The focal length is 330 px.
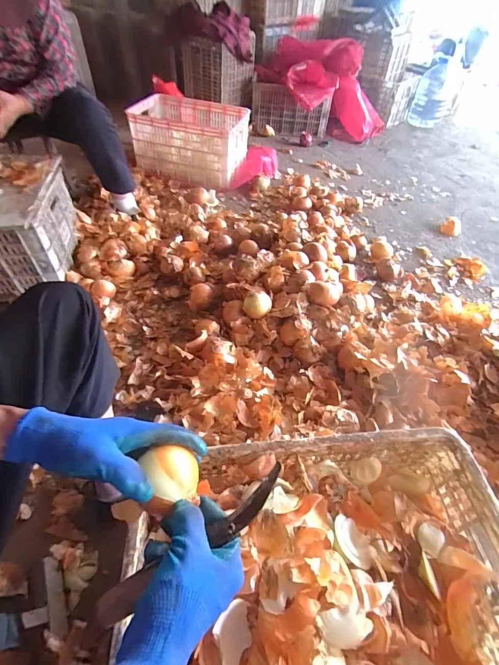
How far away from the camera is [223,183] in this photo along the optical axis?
4.209 ft

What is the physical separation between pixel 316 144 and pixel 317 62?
381 millimetres

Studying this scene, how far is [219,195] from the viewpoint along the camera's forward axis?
4.175ft

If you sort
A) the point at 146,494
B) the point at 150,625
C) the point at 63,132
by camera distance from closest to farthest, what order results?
the point at 150,625 < the point at 146,494 < the point at 63,132

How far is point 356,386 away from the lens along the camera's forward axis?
2.712 feet

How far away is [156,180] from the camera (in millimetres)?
1269

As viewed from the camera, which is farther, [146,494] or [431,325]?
[431,325]

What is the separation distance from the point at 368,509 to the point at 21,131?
122.3 cm

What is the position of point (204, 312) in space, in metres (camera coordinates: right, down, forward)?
(-0.127, -0.063, 0.963)

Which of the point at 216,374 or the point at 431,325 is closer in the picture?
the point at 216,374

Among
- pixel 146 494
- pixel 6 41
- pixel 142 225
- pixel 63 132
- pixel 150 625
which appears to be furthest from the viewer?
pixel 142 225

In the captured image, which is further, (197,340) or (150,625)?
(197,340)

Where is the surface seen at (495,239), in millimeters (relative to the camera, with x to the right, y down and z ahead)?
(901, -344, 1162)

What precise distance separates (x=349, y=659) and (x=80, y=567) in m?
0.47

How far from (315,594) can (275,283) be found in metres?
0.68

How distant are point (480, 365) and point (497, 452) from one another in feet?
0.62

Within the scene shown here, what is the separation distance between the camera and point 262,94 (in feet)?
4.27

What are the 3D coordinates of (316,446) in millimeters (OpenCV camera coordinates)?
(102, 169, 514)

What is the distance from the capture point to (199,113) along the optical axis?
1.20 metres

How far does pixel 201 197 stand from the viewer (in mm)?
1196

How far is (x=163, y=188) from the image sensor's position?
1263 mm

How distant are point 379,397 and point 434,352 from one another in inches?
7.94

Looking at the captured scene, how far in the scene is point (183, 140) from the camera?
3.760ft
